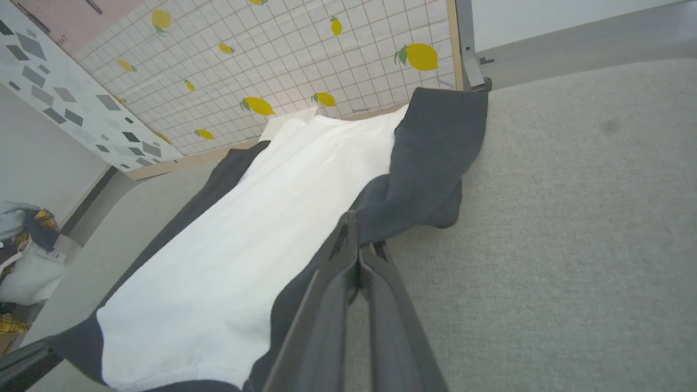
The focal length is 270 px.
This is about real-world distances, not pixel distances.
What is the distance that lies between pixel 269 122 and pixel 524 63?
0.926 meters

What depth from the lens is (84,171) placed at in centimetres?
171.0

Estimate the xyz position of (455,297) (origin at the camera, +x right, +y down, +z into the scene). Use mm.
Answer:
(82, 78, 206)

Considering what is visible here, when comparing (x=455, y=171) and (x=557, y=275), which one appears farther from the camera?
(x=455, y=171)

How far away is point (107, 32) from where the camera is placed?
0.839 metres

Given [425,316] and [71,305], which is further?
[71,305]

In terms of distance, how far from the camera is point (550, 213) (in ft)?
0.714

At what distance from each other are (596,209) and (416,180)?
0.462 ft

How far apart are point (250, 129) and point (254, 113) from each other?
0.095 m

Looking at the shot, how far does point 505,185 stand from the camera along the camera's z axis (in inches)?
9.74

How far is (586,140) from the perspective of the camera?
0.814 feet

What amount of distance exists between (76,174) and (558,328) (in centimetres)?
242.6

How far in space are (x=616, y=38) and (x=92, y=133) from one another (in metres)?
2.179

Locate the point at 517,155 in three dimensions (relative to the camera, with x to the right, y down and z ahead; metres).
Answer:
(0.167, -0.040, 0.264)

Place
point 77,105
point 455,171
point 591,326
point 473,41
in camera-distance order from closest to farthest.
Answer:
point 591,326, point 455,171, point 473,41, point 77,105

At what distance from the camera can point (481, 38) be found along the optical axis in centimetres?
84.1

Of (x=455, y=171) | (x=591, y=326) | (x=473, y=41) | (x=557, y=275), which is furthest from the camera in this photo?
(x=473, y=41)

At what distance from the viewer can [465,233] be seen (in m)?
0.233

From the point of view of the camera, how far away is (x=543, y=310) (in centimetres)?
18.1

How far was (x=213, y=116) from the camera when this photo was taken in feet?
3.566

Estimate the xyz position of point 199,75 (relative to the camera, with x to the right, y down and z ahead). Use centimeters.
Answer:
(-52.8, -42.7, 93.3)

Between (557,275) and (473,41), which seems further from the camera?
(473,41)

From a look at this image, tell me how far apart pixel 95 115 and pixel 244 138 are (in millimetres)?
707
